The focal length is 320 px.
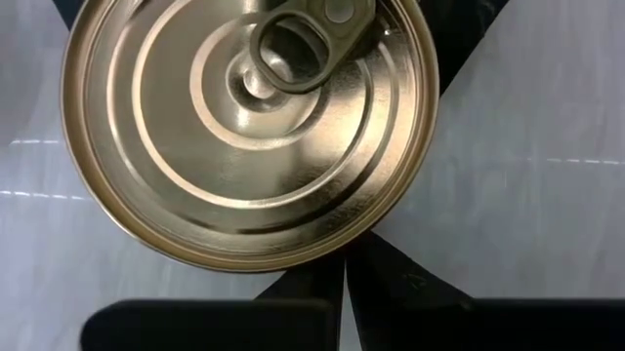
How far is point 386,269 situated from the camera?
69 millimetres

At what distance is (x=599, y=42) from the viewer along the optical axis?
118 millimetres

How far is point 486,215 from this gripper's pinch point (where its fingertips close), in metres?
0.052

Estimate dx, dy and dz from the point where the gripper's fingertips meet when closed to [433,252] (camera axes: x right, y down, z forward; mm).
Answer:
(32, 7, 2)

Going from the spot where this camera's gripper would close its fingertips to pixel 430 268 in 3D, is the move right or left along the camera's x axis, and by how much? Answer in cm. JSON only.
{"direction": "right", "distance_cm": 3.0}

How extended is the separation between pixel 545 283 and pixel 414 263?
0.233 feet

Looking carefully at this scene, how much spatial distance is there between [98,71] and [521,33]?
5.65 inches

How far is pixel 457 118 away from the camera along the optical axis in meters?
0.116

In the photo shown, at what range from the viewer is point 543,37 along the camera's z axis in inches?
4.66

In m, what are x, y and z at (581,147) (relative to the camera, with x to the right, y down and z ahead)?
(0.098, -0.011, 0.115)

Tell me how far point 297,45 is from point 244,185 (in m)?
0.041

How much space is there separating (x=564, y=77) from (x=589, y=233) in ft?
0.190

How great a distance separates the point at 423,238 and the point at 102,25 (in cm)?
11.8

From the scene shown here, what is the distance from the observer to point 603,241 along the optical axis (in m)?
0.111

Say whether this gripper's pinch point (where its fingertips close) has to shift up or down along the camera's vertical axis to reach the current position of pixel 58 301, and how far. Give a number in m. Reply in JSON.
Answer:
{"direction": "down", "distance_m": 0.025}

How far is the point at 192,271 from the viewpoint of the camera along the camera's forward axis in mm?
112

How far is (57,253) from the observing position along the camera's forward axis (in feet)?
0.370

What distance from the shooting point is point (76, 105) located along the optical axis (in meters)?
0.084

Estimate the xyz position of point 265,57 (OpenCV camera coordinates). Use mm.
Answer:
(-14, -34, 87)

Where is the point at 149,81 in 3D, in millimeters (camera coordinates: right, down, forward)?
(-46, -27, 87)

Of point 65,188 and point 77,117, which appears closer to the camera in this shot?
point 77,117

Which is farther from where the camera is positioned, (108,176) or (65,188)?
(65,188)

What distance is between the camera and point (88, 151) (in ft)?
0.275

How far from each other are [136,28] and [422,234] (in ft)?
0.362

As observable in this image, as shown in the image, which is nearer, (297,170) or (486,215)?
(297,170)
